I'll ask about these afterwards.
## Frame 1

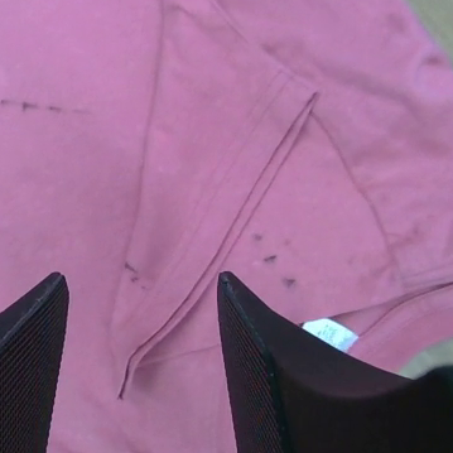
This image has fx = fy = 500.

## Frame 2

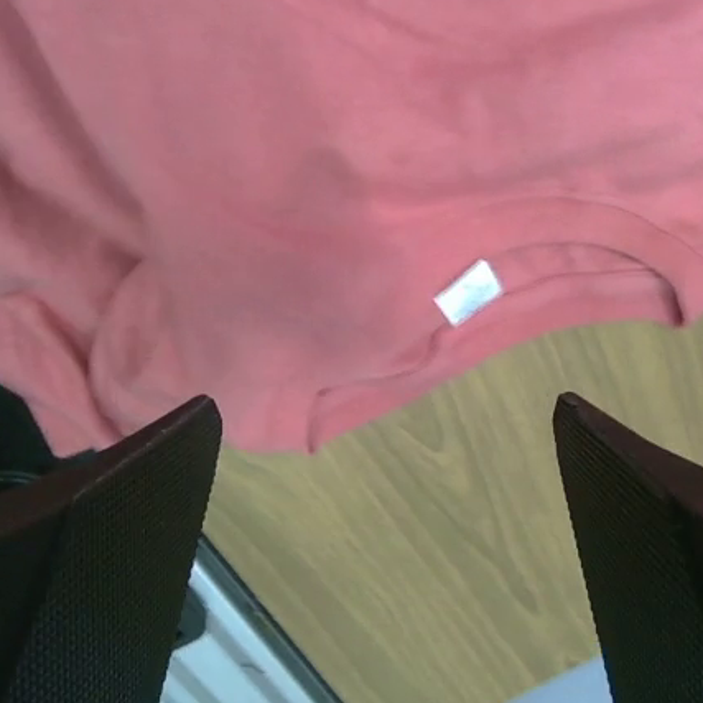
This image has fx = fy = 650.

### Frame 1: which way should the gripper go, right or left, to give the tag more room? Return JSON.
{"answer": "left"}

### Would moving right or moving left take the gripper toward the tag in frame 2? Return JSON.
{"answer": "right"}

